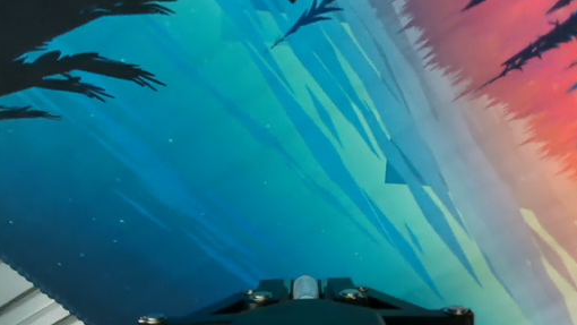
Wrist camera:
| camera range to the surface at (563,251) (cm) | 41.3 |
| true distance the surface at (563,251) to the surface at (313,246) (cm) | 20.5 |
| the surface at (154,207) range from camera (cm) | 40.4 |
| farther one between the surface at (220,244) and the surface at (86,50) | surface at (220,244) |
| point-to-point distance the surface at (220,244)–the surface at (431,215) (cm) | 17.1 |
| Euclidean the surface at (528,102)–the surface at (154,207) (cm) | 28.8 |
